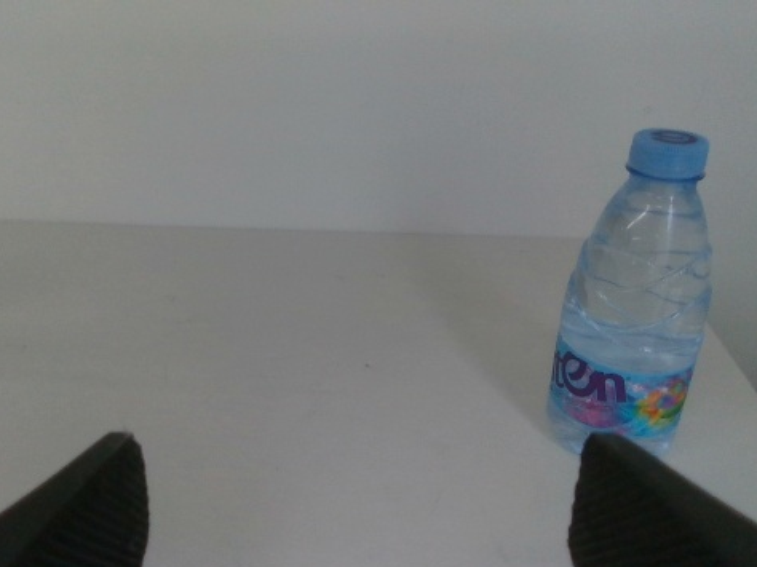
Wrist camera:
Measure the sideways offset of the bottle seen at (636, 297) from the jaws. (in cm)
right 13.2
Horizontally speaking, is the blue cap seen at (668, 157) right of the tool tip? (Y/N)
Y
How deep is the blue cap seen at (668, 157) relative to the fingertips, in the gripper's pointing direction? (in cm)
20.4
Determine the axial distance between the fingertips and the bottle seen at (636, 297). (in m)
0.204
